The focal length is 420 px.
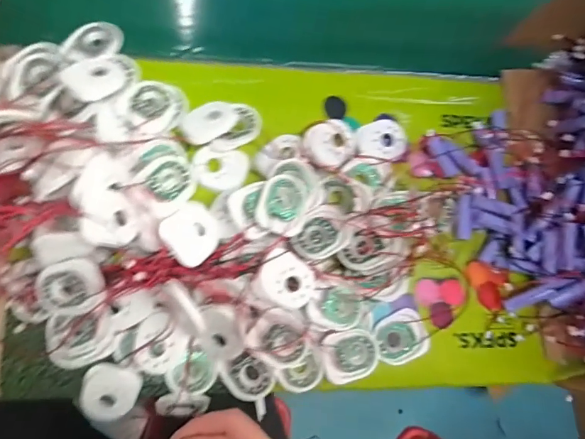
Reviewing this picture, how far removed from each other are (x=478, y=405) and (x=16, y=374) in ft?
4.066

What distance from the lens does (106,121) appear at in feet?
1.285

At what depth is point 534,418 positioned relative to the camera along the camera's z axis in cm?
109.7

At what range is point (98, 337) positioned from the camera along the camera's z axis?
1.229 ft

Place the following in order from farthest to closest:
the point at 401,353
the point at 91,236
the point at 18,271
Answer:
the point at 401,353 → the point at 18,271 → the point at 91,236

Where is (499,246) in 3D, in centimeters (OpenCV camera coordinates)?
(22.3, 2.9, 45.7)

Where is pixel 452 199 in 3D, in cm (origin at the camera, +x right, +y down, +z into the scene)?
(17.6, -2.2, 46.6)

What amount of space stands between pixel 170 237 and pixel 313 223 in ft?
0.469

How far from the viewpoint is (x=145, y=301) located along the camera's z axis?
15.43 inches

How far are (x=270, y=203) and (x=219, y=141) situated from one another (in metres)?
0.089

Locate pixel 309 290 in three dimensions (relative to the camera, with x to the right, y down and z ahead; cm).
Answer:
(1.6, 6.8, 39.7)

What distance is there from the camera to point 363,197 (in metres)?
0.439

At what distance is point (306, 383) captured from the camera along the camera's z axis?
1.332 ft

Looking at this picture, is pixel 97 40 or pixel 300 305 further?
pixel 97 40

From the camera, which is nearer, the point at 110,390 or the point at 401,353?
the point at 110,390

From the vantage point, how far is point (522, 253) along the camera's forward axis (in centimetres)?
45.7

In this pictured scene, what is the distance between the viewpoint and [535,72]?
20.08 inches

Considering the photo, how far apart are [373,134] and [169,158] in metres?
0.219

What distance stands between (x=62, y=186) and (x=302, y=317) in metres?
0.243

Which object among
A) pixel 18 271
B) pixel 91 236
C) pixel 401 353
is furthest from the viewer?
pixel 401 353

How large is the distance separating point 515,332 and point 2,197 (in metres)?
0.534

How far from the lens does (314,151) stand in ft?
1.442

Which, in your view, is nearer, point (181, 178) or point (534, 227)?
point (181, 178)
